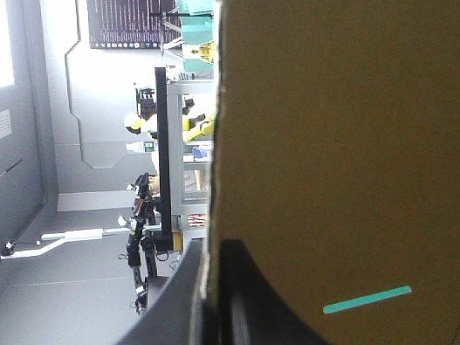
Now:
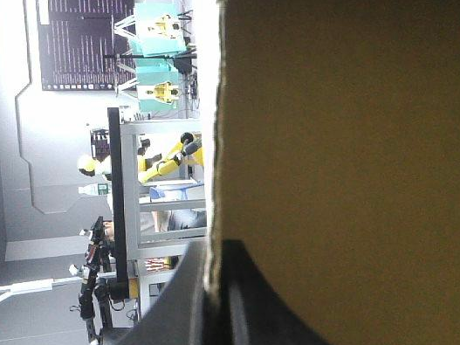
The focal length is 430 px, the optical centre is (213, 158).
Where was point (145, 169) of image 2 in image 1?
[188, 128]
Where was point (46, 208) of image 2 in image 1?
[95, 163]
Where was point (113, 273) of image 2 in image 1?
[158, 226]
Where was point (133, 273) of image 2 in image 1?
[177, 227]
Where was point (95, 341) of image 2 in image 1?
[141, 288]
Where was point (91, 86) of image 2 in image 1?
[137, 45]
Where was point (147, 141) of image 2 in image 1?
[191, 100]
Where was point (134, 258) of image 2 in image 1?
[178, 213]
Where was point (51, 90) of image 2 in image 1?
[98, 48]
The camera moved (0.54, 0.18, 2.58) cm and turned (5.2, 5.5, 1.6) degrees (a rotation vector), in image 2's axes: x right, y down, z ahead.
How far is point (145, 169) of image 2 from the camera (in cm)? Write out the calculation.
Same point in image 1: (188, 128)
Lens distortion: small
With the camera's turn undone = (188, 128) rotated by (-5.2, -5.5, -1.6) degrees = (146, 168)
Shift in x = 146 − 145 = 1 px, too small to triangulate
Depth by eye ≈ 315.4 cm
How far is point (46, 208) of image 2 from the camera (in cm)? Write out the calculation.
Same point in image 1: (95, 163)
Lens distortion: small
With the camera's turn undone = (95, 163) rotated by (-5.2, -5.5, -1.6) degrees = (49, 207)
Shift in x = 49 − 46 = 3 px, too small to triangulate
Depth by eye ≈ 455.3 cm
